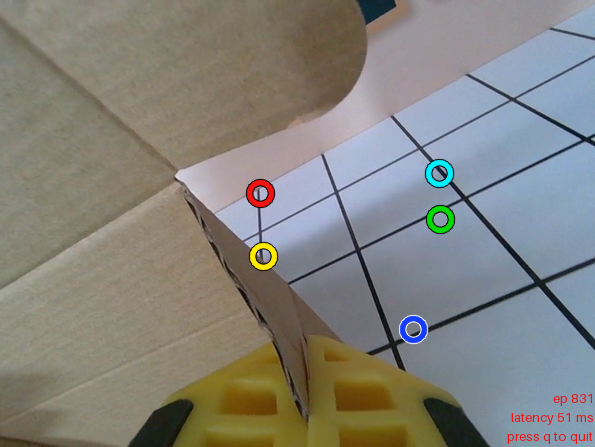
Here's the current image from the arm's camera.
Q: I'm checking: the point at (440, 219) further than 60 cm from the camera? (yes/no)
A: No.
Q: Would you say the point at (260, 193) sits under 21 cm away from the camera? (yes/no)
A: No.
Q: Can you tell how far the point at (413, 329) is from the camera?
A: 24.9 cm.
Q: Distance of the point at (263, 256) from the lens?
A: 39.3 cm.
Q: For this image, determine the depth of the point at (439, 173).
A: 34.5 cm.
